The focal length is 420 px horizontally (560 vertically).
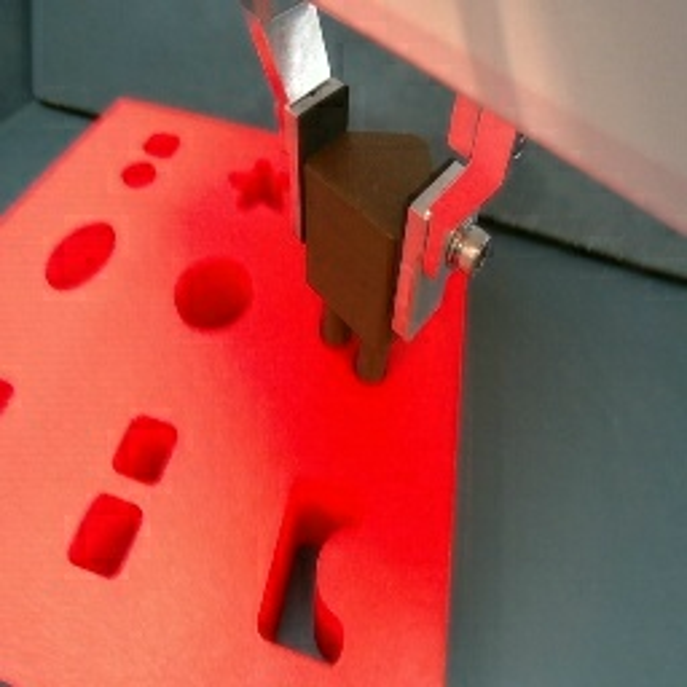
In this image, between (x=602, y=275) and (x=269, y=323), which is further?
(x=602, y=275)

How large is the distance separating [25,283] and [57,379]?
51 mm

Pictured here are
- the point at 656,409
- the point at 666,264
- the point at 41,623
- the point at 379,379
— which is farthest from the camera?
the point at 666,264

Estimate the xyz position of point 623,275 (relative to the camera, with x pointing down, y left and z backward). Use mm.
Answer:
(-38, -207, -298)

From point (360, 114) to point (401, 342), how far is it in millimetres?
181

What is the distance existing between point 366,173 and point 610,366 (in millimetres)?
207

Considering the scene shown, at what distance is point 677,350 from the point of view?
26.5 centimetres

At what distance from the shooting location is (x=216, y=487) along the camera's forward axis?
148 mm

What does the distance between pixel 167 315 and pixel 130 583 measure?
86mm

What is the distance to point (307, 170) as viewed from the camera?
0.431 ft

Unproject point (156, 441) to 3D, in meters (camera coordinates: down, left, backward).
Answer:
(0.028, 0.070, -0.164)

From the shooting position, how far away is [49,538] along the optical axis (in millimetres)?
135

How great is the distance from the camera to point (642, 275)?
30.0 centimetres

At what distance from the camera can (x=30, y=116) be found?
0.349 m

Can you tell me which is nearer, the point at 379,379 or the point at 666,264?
the point at 379,379

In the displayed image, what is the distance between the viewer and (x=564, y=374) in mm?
249

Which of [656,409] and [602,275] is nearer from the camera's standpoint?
[656,409]

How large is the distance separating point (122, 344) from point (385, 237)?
0.120 m

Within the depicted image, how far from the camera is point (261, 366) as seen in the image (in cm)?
17.5

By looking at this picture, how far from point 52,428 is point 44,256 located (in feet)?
0.257

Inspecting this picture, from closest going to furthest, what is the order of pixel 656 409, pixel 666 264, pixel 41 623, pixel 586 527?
pixel 41 623 < pixel 586 527 < pixel 656 409 < pixel 666 264

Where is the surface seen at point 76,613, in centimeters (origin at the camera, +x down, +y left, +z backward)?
(6.0, 7.8, -12.5)

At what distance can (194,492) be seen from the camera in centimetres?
14.6
